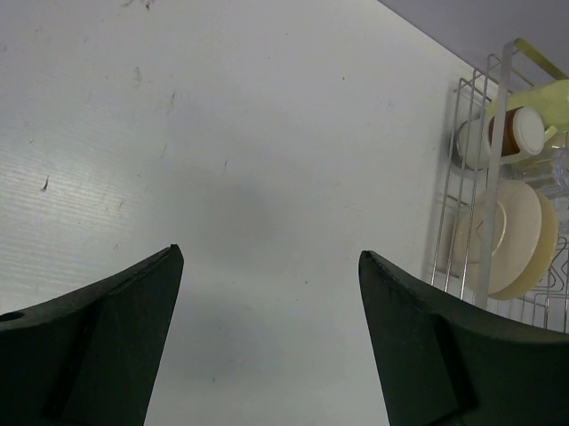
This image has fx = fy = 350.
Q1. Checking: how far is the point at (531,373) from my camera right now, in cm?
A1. about 4.9cm

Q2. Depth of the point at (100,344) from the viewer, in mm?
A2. about 86mm

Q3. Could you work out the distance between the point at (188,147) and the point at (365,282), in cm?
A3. about 27.3cm

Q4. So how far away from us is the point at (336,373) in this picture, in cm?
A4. about 41.4cm

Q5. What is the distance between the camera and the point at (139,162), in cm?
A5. about 33.7cm

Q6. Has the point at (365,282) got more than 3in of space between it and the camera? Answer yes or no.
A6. yes

